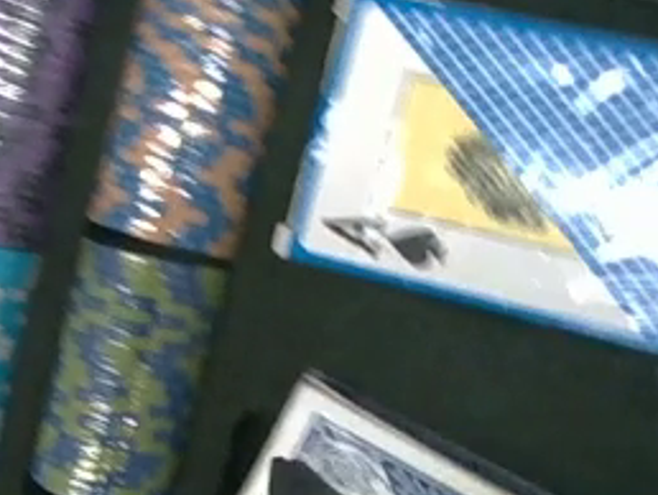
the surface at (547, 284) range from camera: 24 centimeters
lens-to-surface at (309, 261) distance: 25 centimeters
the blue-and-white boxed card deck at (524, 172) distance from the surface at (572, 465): 7 centimeters
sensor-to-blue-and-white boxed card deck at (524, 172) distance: 24 centimeters
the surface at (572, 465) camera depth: 25 centimeters
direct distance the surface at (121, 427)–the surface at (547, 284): 11 centimeters
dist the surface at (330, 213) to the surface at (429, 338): 4 centimeters
